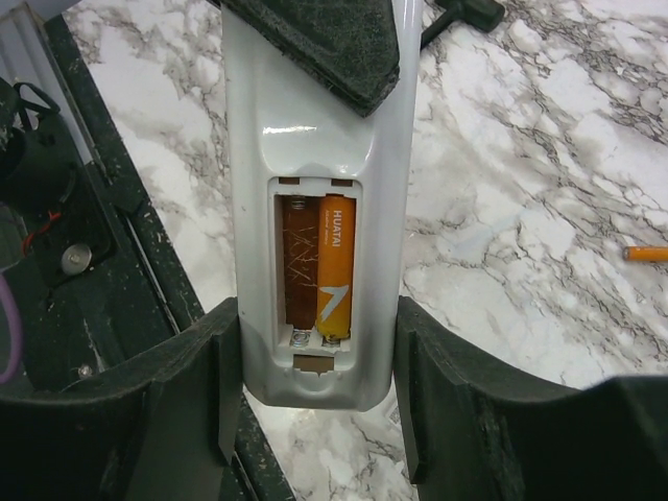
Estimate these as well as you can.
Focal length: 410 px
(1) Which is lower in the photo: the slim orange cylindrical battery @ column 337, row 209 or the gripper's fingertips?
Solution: the gripper's fingertips
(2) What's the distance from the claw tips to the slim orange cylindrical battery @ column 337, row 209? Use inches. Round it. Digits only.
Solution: 2
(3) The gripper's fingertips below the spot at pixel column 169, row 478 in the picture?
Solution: no
